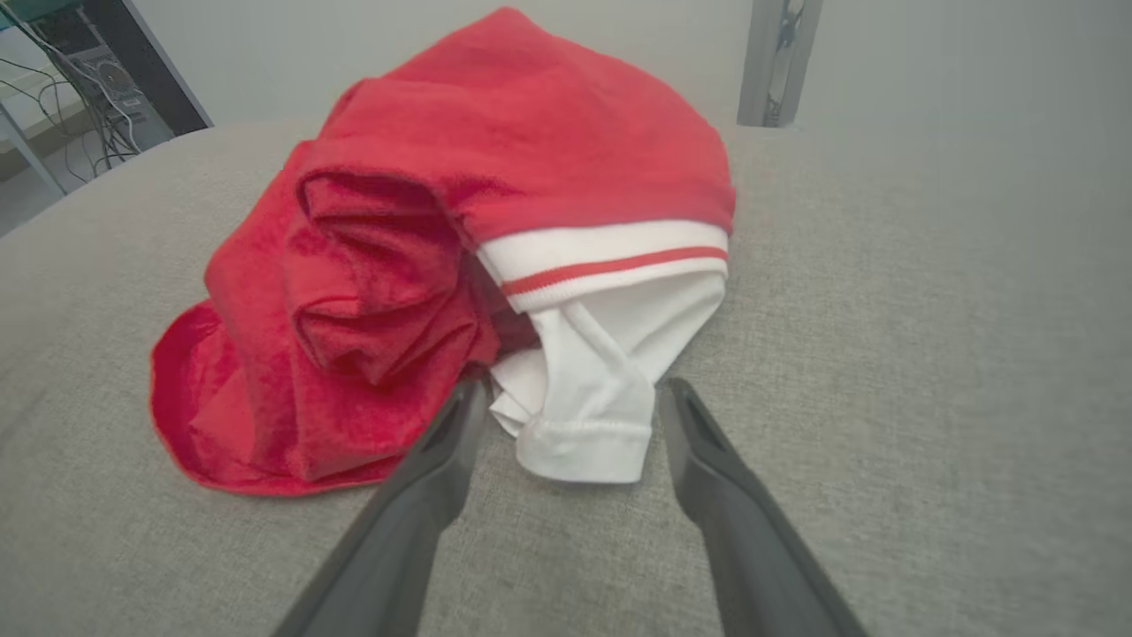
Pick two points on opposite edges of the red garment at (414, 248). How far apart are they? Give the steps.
Real size ≈ 22.4 cm
Edge pixels: (158, 432), (651, 79)
Size in pixels = √((651 - 158)² + (432 - 79)²) = 606 px
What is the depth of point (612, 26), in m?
0.524
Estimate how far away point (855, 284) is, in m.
0.183
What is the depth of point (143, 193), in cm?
34.9
